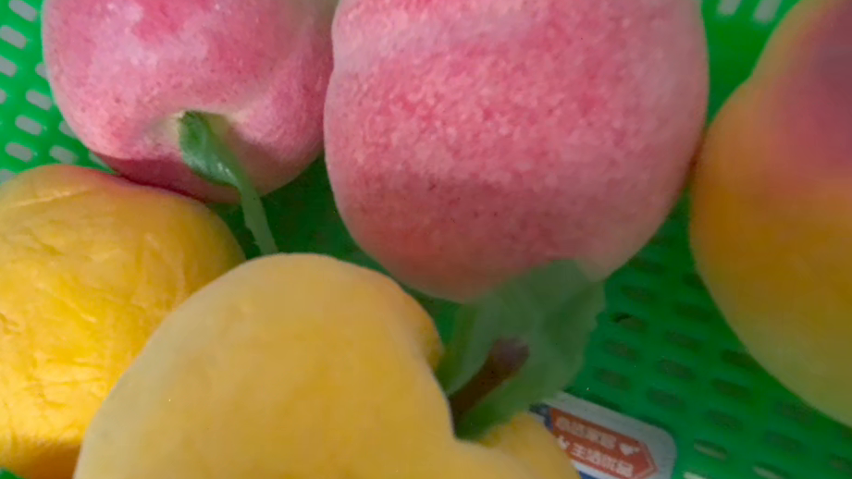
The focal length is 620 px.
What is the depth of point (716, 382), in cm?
14.1
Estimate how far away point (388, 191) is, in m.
0.112
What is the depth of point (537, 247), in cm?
10.5
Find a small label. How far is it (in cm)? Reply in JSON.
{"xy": [622, 453], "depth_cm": 14.4}
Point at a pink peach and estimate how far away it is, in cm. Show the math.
Position in the image: (516, 87)
Opposite edges: (325, 114), (705, 47)
Apparent size = √((705 − 325)² + (114 − 47)²) = 386 px
Actual size ≈ 6.6 cm
Depth = focal length × actual size / apparent size = 620 × 6.6 / 386 = 10.6 cm
